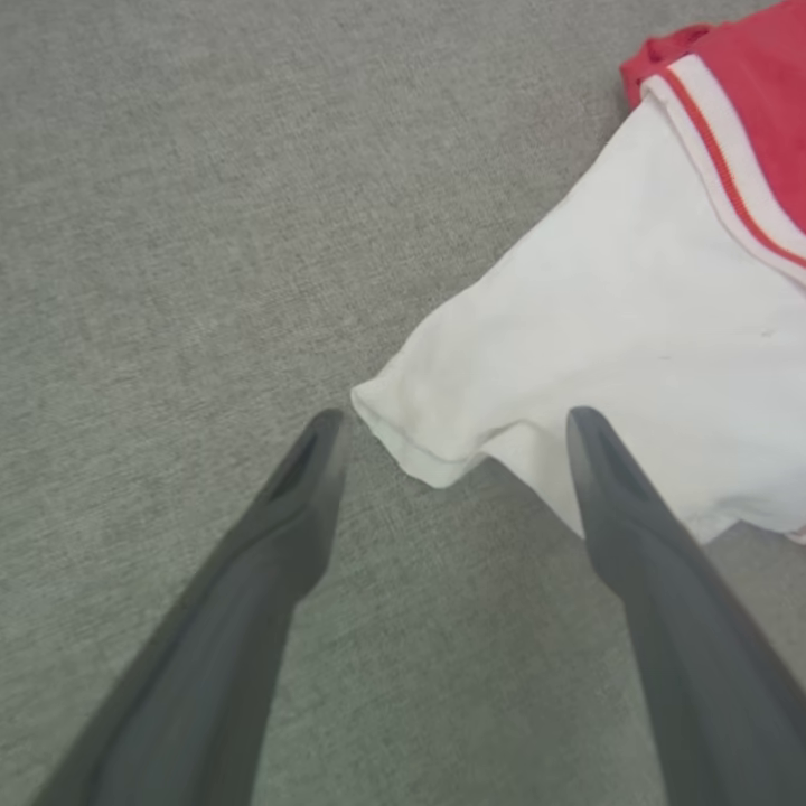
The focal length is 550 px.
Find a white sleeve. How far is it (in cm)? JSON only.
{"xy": [629, 320], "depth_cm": 14.8}
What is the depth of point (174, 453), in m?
0.134
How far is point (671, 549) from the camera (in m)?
0.072
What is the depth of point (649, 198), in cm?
15.7
